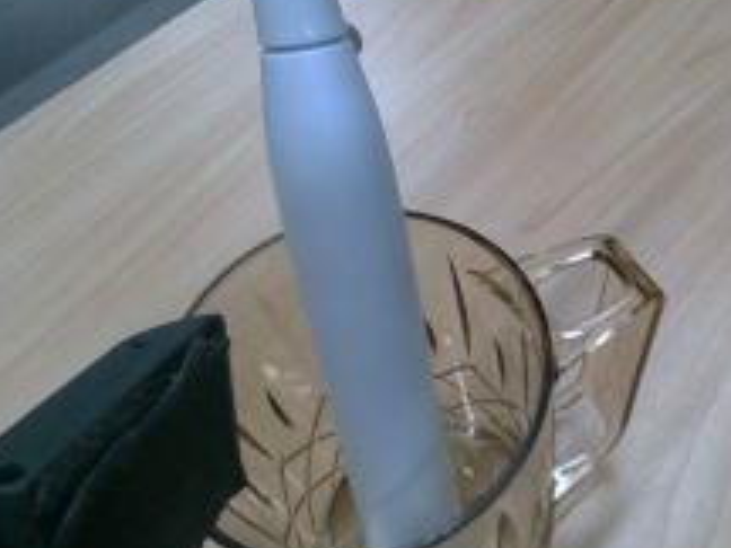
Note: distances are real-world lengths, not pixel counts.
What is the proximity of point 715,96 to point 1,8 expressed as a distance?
1.652 meters

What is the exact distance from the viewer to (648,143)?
287mm

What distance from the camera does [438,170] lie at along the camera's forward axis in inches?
11.99

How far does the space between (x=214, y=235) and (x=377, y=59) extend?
11.8 centimetres

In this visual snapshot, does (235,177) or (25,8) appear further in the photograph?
(25,8)

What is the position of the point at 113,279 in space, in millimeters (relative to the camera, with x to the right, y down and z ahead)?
(-97, 2, 309)

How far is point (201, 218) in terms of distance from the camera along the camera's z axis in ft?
1.045

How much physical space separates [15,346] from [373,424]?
0.196 m

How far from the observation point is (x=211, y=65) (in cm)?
37.9

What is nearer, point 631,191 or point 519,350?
point 519,350

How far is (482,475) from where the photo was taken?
219 millimetres

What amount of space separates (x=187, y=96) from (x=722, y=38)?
0.821 ft

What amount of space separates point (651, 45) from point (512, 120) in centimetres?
7.7

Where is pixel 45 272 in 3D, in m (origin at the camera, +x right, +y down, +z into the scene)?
(-0.126, 0.000, 0.320)

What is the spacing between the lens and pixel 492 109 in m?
0.319

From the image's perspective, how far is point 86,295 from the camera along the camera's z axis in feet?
1.009

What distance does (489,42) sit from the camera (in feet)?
1.134

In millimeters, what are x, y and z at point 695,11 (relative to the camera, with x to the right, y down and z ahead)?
(155, -124, 329)

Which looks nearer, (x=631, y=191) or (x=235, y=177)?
(x=631, y=191)

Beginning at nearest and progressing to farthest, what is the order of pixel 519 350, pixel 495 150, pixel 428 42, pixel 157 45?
pixel 519 350 → pixel 495 150 → pixel 428 42 → pixel 157 45

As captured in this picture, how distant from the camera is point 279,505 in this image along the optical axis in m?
0.189

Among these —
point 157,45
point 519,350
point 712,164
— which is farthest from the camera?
point 157,45

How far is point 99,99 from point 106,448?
34.2 cm
